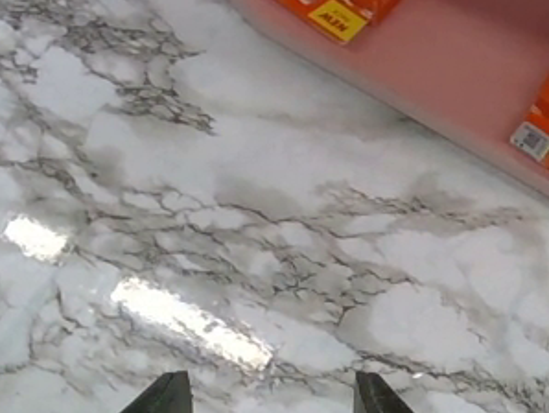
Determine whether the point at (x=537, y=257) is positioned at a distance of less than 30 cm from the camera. Nope
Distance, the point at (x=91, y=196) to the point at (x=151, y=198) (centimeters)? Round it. 4
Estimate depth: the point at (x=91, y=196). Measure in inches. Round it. 18
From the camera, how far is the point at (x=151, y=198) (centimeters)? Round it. 45
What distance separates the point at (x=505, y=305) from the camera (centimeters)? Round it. 41
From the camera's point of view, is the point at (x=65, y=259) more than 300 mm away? Yep
